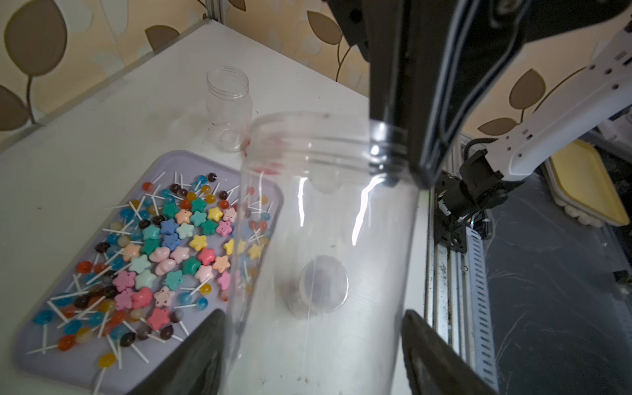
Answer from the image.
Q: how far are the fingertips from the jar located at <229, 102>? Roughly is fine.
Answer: 34 centimetres
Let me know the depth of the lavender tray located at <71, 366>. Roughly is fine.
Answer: 24 centimetres
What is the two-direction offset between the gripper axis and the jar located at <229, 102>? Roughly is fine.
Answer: left by 13 centimetres, up by 6 centimetres
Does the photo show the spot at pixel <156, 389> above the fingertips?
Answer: no
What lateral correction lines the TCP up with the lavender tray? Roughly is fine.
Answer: left by 27 centimetres
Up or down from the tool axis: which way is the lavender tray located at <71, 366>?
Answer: down
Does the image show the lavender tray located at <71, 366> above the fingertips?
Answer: no
